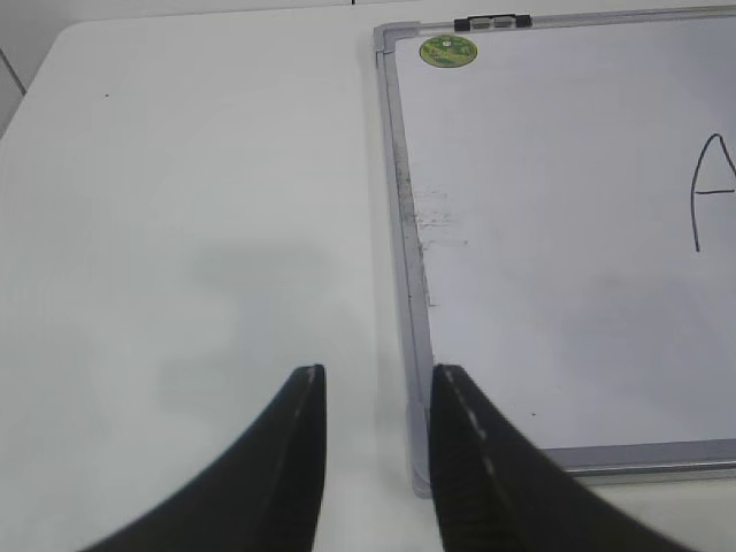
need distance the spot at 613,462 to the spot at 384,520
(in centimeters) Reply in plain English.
The estimated distance from the spot at 384,520 to the spot at 613,462 is 12.5 cm.

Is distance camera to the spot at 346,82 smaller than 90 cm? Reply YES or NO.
YES.

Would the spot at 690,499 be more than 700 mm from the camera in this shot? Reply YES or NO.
NO.

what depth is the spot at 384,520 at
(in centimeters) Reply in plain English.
The range from the camera to the spot at 384,520 is 29.0 cm.

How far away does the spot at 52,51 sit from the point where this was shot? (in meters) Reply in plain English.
Measured from the camera, the spot at 52,51 is 0.586 m away.

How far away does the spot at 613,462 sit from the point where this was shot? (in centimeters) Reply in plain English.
The distance from the camera to the spot at 613,462 is 30.2 cm.

